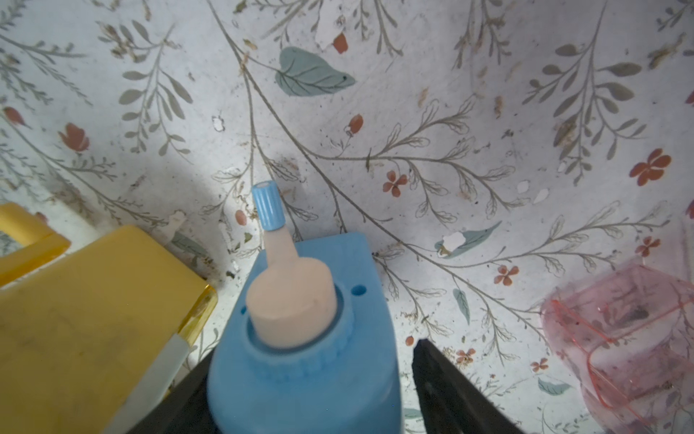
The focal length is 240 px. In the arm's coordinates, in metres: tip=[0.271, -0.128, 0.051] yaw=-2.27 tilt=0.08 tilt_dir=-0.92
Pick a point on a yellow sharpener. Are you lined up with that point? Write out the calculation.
Yellow sharpener: pixel (102, 318)
Where the gripper would land: (329, 276)
Error right in the image ≈ -0.084 m
Error up in the image ≈ 0.016 m (measured in the arm's xy plane; from this camera angle, the point appears below the landing spot)
Image right, in the arm's axes = (cos(yaw), sin(yaw)) = (cos(-2.27), sin(-2.27)) = (-0.644, -0.765)
Image up, in the arm's axes = (-sin(yaw), cos(yaw)) = (0.765, -0.644)
Move = error right × image right + error up × image up = -0.084 × (-0.644, -0.765) + 0.016 × (0.765, -0.644) = (0.066, 0.054) m
Target = tip + move = (0.271, -0.128) + (0.066, 0.054) = (0.337, -0.074) m
Distance to move = √(0.066² + 0.054²) = 0.085 m
Lined up (within 0.02 m)? 0.085 ≥ 0.02, so no
